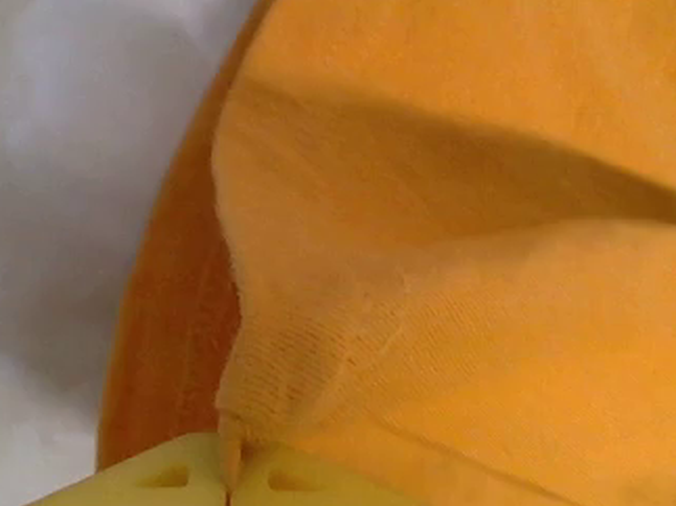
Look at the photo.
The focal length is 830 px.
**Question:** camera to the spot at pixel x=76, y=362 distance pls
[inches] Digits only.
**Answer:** 6.1

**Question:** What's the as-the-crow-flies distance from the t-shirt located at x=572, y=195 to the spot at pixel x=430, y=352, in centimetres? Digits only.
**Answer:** 5.8

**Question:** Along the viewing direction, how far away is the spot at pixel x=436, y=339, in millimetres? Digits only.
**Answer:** 174

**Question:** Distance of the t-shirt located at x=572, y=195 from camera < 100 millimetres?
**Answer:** No

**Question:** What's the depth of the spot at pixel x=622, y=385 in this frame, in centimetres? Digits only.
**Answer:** 20.0

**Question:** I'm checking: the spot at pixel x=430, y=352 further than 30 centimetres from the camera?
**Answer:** No

